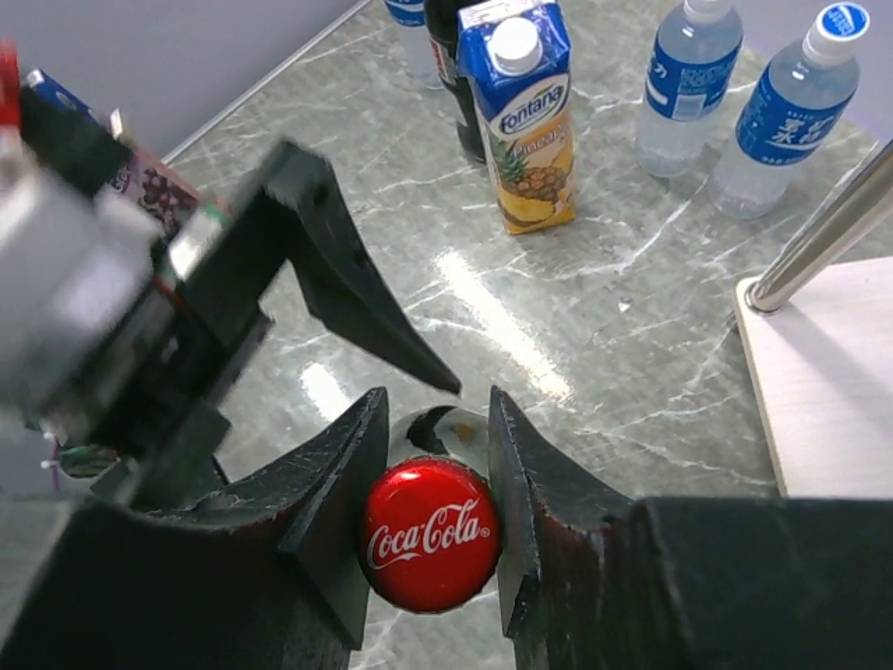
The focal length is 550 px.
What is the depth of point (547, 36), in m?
0.346
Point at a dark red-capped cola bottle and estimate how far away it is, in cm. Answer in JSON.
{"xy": [429, 529], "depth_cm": 9.6}
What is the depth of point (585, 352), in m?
0.521
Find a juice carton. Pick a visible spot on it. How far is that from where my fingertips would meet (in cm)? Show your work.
Where the fingertips would meet: pixel (437, 400), depth ≈ 14.9 cm
Juice carton: pixel (512, 41), depth ≈ 34.5 cm
Forward = object depth − fingertip depth = 34.5 − 14.9 = 19.6 cm
Right of the fingertips ≈ 4.1 cm
Down from the fingertips ≈ -20.2 cm
Total distance = √(forward² + right² + down²) = √(19.6² + 4.1² + (-20.2)²) = 28.4 cm
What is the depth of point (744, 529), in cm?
3.2
